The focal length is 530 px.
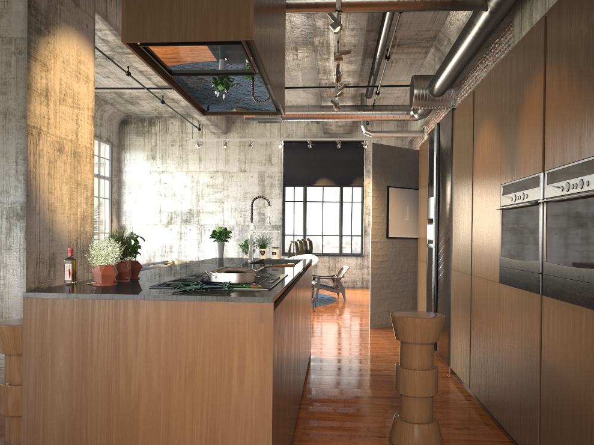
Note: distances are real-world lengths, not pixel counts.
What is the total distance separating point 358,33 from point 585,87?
5.84 m

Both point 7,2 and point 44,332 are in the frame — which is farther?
point 7,2

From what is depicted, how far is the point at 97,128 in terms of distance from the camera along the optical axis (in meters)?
15.3

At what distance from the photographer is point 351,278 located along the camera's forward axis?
53.2ft

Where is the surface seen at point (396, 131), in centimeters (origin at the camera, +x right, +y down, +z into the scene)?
(247, -226, 1338)

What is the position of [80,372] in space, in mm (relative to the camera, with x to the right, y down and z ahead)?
(-1062, 734, 2589)

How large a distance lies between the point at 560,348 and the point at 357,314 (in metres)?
7.52

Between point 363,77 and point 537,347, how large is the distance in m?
10.0

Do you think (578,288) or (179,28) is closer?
(179,28)

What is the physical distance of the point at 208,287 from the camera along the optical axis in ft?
9.20

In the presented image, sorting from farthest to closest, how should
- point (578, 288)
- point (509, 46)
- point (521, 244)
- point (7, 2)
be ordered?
point (509, 46), point (7, 2), point (521, 244), point (578, 288)

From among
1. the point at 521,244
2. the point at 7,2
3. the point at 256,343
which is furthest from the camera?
the point at 7,2

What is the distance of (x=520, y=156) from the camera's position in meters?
3.88

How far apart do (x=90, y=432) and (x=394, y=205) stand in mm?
7290

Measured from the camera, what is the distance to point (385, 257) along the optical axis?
29.9ft

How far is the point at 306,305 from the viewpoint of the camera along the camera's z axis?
5.64 meters

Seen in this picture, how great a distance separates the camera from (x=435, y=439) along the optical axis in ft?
12.6

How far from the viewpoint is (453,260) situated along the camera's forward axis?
19.5 ft

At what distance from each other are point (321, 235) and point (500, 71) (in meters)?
12.1

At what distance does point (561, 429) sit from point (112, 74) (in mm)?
12088

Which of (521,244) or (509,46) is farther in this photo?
(509,46)

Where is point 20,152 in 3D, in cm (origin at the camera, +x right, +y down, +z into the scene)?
(-278, -70, 538)

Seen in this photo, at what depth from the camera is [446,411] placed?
15.4 feet
